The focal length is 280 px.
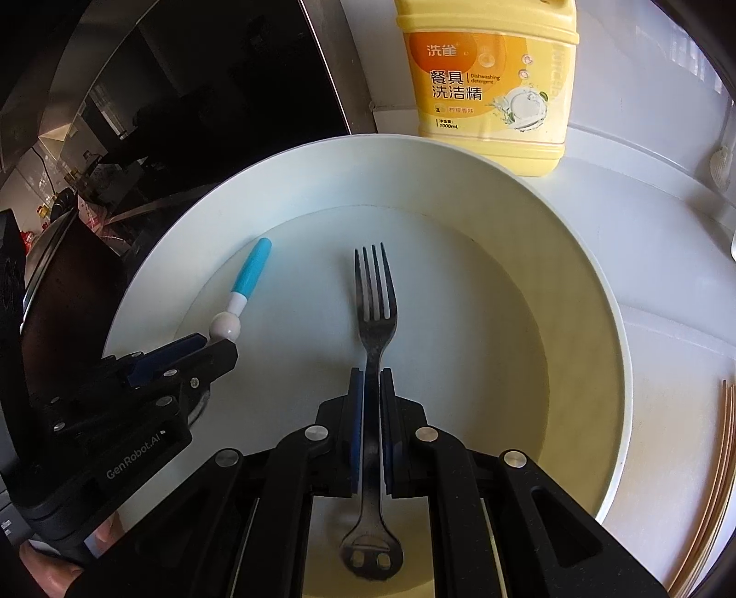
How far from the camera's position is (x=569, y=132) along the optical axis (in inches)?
7.73

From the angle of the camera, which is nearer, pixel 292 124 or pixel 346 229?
pixel 346 229

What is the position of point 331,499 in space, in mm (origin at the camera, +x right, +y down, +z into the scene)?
(-19, 92, 118)

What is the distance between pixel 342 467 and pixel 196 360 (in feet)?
0.32

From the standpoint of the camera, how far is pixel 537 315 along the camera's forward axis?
0.13 m

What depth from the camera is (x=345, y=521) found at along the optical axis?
0.366 ft

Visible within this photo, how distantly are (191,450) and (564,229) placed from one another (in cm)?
23.9

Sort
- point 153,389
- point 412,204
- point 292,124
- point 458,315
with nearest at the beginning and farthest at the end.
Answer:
point 153,389 < point 458,315 < point 412,204 < point 292,124

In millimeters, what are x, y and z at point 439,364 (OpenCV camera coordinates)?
(36, 26, 140)

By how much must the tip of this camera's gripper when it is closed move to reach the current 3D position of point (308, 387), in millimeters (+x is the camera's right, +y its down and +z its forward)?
(-34, 4, 19)

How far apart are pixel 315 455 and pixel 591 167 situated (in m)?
0.35

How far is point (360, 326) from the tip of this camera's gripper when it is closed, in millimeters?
38

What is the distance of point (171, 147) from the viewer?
27.3 centimetres

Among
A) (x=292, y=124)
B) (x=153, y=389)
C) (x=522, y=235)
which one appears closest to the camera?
(x=153, y=389)

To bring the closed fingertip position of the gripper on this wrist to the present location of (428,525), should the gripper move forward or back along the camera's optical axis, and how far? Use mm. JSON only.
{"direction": "back", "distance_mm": 25}

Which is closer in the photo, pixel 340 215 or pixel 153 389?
pixel 153 389

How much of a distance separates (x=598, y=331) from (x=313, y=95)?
10.62 inches

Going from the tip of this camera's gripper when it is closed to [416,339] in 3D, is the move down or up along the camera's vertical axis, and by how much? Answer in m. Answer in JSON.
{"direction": "up", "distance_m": 0.023}

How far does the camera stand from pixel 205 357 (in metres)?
0.12

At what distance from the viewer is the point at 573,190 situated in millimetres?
197

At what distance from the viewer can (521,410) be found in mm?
118

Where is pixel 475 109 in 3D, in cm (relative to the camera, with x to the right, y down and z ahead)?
(8.1, -15.7, 16.5)

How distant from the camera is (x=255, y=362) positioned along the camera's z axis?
16.2 centimetres

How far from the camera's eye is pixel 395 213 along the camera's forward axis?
190mm

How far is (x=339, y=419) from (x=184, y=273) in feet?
0.62

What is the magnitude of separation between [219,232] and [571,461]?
25.8 centimetres

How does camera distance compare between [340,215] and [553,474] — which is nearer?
[553,474]
